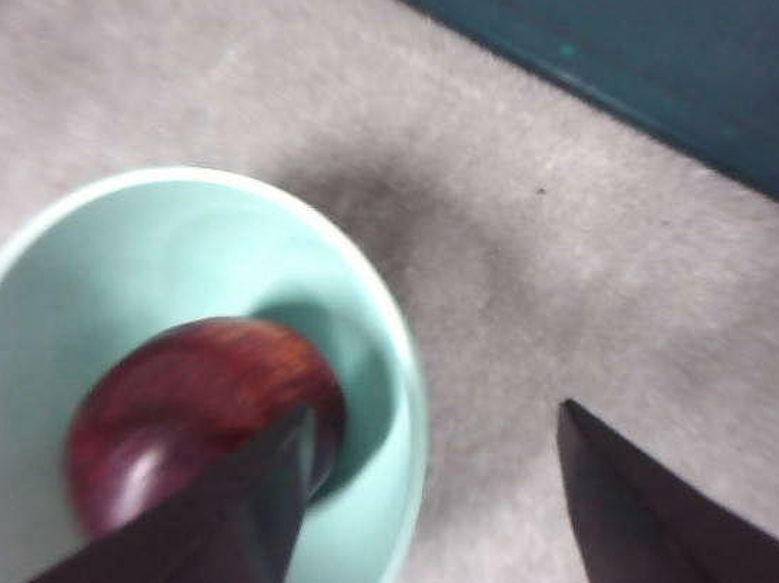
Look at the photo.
fingertip aim correction toward the teal bowl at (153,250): left: 7.8 centimetres / up: 1.3 centimetres
the teal bowl along-axis distance ahead of gripper: 6.4 centimetres
